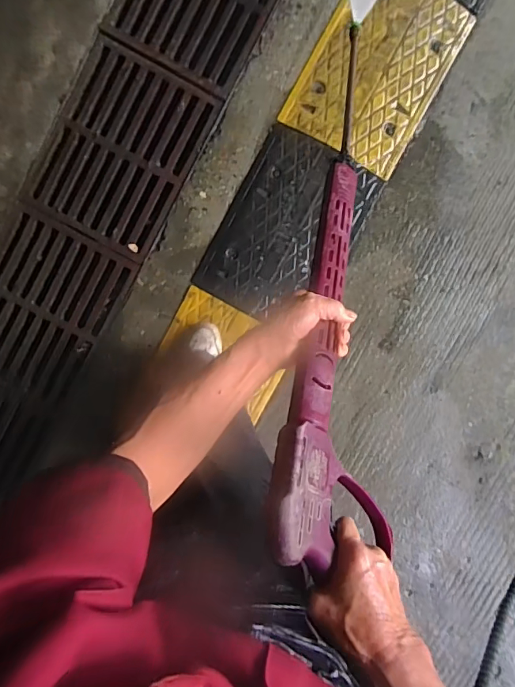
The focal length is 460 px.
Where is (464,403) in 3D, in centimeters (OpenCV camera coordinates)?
(56.9, 16.5, 126.4)

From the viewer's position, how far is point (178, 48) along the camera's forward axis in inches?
49.22

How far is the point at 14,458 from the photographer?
1296 mm

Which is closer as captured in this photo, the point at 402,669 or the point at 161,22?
the point at 402,669

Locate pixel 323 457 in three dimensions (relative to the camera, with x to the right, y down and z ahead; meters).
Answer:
(0.064, 0.112, 0.449)

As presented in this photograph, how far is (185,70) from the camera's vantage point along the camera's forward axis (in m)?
1.248

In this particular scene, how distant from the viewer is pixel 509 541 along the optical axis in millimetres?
1283

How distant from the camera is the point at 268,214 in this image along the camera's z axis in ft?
4.053

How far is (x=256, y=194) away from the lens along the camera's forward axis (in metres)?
1.248

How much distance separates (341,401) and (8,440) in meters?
0.946

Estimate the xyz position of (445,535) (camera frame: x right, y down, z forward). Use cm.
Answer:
(52.8, 54.0, 129.4)

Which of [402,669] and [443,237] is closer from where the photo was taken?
[402,669]

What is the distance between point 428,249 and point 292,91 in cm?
56.0

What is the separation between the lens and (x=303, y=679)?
309mm

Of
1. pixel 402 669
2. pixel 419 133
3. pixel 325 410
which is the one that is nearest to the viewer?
pixel 402 669

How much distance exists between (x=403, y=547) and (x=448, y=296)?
28.39 inches

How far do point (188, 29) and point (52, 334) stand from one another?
2.995ft

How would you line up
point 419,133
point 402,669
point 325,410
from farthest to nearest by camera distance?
point 419,133
point 325,410
point 402,669

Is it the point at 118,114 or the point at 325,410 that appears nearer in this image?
the point at 325,410

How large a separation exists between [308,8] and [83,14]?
60.2 centimetres

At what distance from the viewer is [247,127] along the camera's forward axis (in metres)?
1.252

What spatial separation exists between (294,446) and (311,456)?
21mm

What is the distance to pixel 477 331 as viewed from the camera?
1252 millimetres
